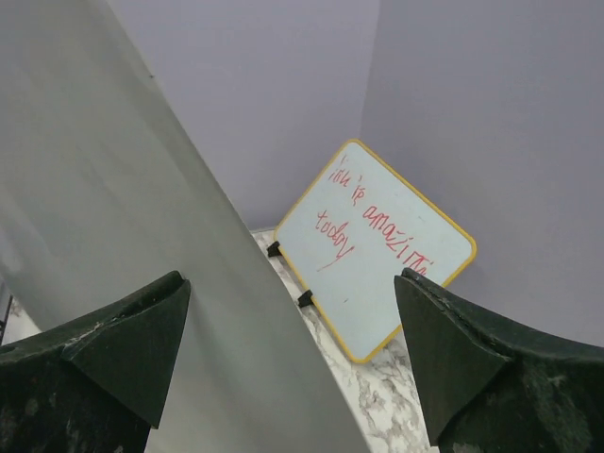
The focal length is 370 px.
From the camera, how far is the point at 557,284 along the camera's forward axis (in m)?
0.486

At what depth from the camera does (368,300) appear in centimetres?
63.5

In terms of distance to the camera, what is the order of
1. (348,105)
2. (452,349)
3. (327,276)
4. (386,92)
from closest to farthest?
1. (452,349)
2. (327,276)
3. (386,92)
4. (348,105)

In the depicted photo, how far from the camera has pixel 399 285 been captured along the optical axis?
0.443ft

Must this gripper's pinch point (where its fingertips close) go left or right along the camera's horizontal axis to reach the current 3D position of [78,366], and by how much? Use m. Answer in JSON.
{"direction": "left", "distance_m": 0.041}

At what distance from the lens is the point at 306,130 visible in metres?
0.832

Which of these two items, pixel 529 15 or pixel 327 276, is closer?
pixel 529 15

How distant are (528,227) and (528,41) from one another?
246mm

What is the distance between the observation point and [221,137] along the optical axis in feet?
2.512

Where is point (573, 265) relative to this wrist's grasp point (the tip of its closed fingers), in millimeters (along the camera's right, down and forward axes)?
(344, 27, 312)

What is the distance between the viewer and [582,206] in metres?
0.438

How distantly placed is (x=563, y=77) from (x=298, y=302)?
537 mm

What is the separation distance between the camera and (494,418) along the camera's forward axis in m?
0.069

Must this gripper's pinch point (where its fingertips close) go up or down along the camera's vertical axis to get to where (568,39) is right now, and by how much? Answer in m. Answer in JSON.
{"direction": "up", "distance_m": 0.241}

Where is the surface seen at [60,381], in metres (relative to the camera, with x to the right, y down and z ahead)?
(-0.047, 0.029, 0.070)

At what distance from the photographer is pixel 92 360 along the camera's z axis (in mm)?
80

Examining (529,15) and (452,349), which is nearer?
(452,349)

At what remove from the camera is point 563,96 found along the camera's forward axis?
0.441m

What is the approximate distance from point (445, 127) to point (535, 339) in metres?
0.613

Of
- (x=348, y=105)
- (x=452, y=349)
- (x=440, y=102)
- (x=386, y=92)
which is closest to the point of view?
(x=452, y=349)

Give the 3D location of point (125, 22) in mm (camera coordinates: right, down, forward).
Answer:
(-288, -333, 588)

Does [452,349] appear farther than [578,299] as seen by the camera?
No

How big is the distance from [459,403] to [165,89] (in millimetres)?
720

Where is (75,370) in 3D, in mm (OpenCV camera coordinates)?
(-46, 29, 74)

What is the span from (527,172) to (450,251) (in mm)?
152

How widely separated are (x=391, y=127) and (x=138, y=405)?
74.8 centimetres

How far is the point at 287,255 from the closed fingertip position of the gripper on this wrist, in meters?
0.635
